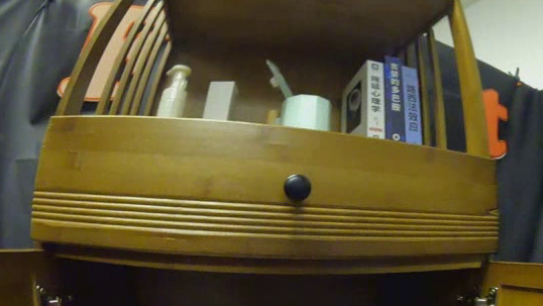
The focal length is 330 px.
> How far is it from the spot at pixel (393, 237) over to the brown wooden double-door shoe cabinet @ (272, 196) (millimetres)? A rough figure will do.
A string stretched from the spot at pixel (393, 237) to the brown wooden double-door shoe cabinet @ (272, 196) would measure 126 mm.
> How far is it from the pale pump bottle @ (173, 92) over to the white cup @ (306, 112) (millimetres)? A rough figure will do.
A string stretched from the pale pump bottle @ (173, 92) to the white cup @ (306, 112) would measure 256 mm.
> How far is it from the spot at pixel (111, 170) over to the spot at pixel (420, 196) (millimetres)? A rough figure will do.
A string stretched from the spot at pixel (111, 170) to the spot at pixel (420, 196) would measure 303 mm.
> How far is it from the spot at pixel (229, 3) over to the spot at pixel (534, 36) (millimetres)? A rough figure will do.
A string stretched from the spot at pixel (229, 3) to the spot at pixel (534, 36) would measure 1258 mm.
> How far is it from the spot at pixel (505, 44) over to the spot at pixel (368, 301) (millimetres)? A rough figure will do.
A string stretched from the spot at pixel (505, 44) to the spot at pixel (368, 301) would measure 1409 mm.
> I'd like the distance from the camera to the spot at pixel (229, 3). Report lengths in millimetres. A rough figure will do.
Measured from the camera, the spot at pixel (229, 3) is 604 mm away.
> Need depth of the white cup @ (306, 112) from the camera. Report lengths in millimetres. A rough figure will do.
The scene depth at the white cup @ (306, 112) is 487 mm.
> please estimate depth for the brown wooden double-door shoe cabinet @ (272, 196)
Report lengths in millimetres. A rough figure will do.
The estimated depth of the brown wooden double-door shoe cabinet @ (272, 196) from the camera is 282 mm.
